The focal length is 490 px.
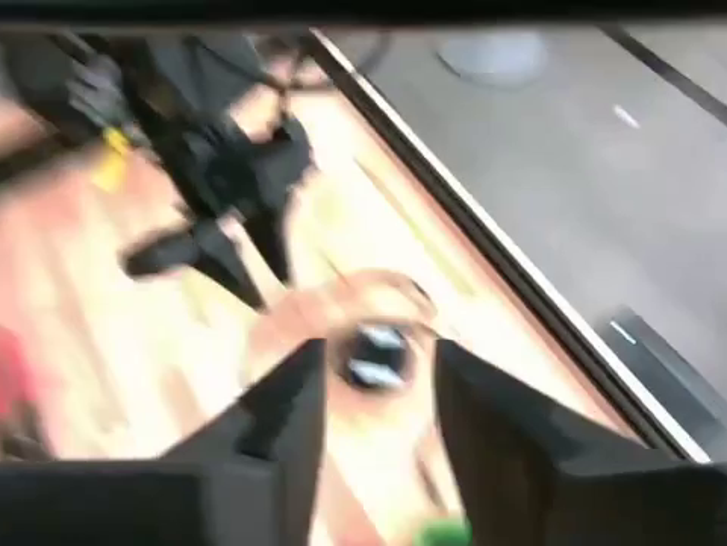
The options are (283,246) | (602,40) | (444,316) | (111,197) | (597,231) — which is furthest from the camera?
(602,40)

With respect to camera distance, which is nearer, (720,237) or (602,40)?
(720,237)

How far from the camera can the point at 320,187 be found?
26.01 inches

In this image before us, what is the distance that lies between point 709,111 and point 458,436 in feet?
7.305

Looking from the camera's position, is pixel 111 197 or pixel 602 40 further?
pixel 602 40

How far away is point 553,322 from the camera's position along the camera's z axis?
1.853 ft

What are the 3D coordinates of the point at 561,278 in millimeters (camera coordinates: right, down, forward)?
(596, 16, 1512)

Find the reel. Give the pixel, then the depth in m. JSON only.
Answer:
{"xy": [371, 352], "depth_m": 0.551}

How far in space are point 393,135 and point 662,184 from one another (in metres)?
1.369

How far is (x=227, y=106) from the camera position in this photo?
0.300 metres

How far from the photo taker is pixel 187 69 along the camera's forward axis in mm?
280

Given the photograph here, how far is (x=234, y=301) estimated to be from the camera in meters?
0.583

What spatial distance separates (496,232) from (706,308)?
3.932ft

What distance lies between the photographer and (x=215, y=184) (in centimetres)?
35.8

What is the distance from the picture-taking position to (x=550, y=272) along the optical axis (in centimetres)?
151.9

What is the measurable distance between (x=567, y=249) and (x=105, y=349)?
4.543ft

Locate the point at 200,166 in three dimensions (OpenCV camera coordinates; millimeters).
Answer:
(-119, -78, 350)

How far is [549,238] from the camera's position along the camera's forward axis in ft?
5.174
